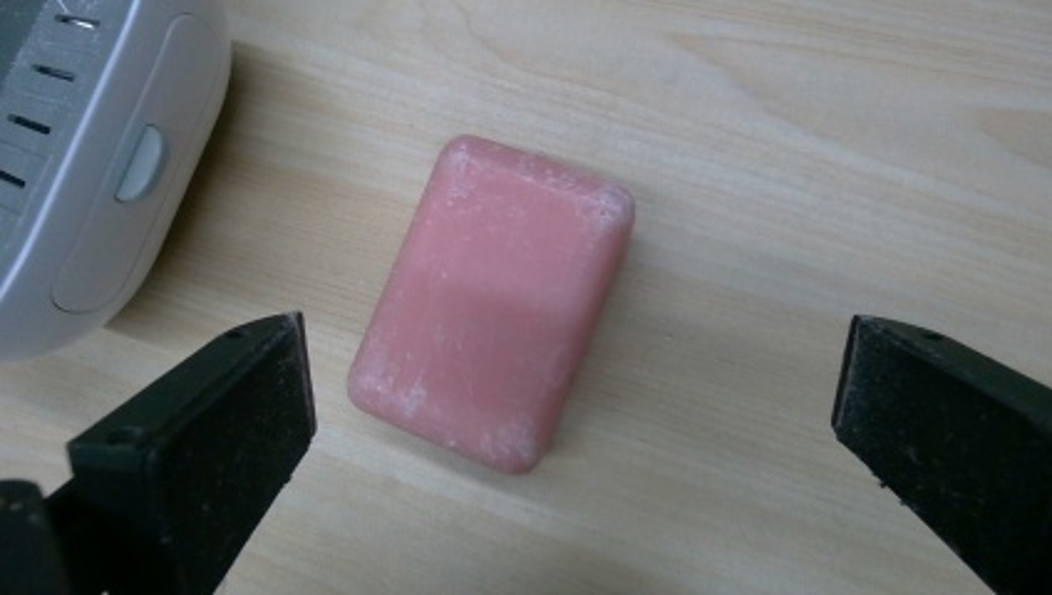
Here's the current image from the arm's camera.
How about the soap bar at (494,301), does it exceed 0.07 metres across? Write 1 for yes and 0 for no. 0
If you measured the soap bar at (494,301) with a tape, what would you get along its longest side, in m? Digits only. 0.075
what is distance between the soap dish at (75,159) and the soap bar at (494,301)
In m, please. Digits only. 0.100
